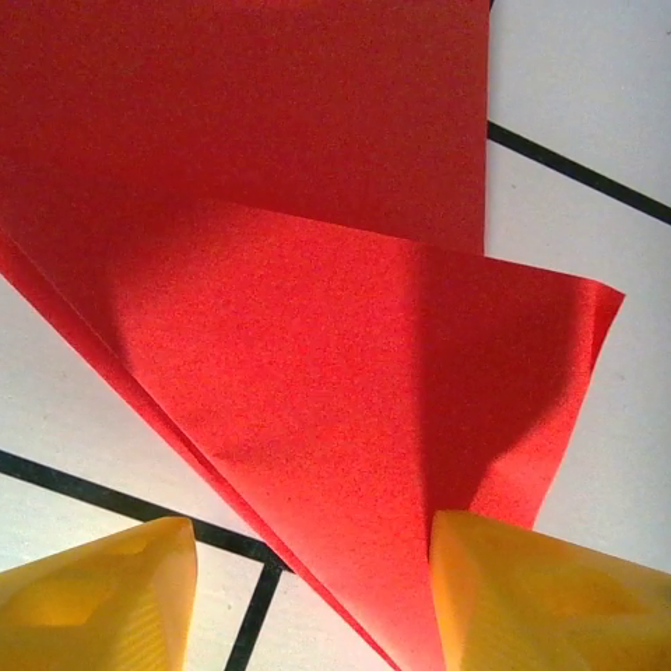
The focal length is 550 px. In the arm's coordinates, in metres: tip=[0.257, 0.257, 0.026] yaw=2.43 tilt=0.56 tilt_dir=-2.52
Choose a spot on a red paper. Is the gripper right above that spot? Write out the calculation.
Red paper: pixel (357, 380)
Going straight down, the gripper lands at: (301, 527)
Error right in the image: about 0.012 m
Error up in the image: about 0.027 m
Image right, in the arm's axes = (cos(yaw), sin(yaw)) = (cos(2.43), sin(2.43)) = (-0.757, 0.653)
Image up, in the arm's axes = (-sin(yaw), cos(yaw)) = (-0.653, -0.757)
Move = error right * image right + error up * image up = 0.012 * (-0.757, 0.653) + 0.027 * (-0.653, -0.757) = (-0.027, -0.013) m
New position = tip + move = (0.257, 0.257) + (-0.027, -0.013) = (0.230, 0.244) m
Length of the move = sqrt((-0.027)^2 + (-0.013)^2) = 0.030 m
Lined up (within 0.02 m)? 0.030 >= 0.02, so no
